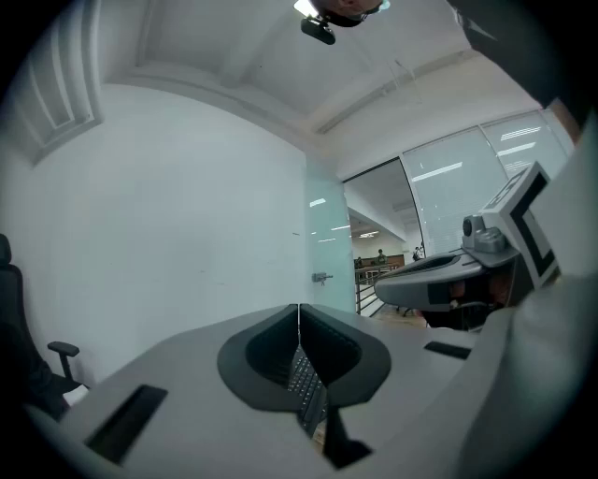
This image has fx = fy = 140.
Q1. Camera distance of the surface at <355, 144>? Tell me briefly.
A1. 6.1 feet.

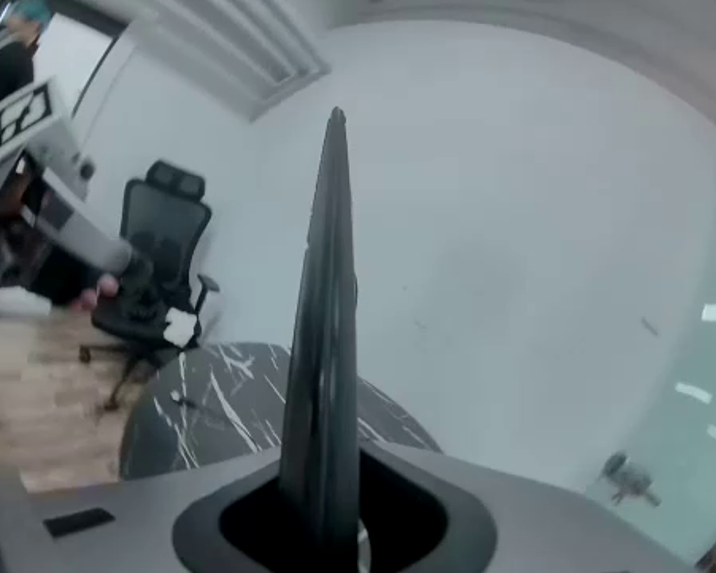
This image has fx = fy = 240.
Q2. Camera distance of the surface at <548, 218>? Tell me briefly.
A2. 2.2 feet.

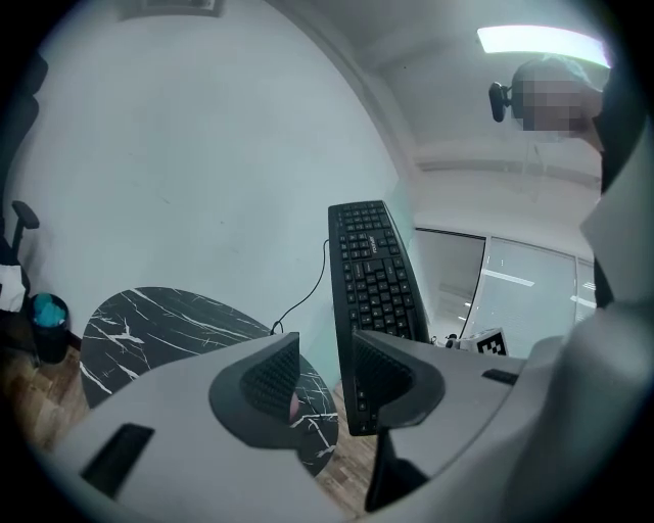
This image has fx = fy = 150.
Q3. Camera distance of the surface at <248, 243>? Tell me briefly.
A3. 2.5 feet.

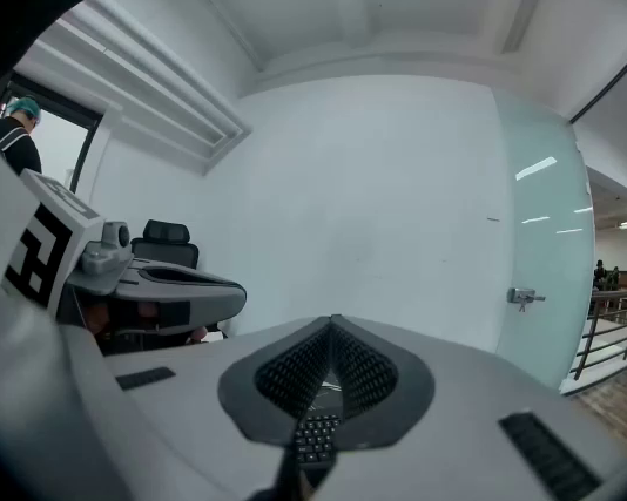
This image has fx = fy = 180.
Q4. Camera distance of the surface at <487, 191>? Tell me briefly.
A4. 2.3 feet.

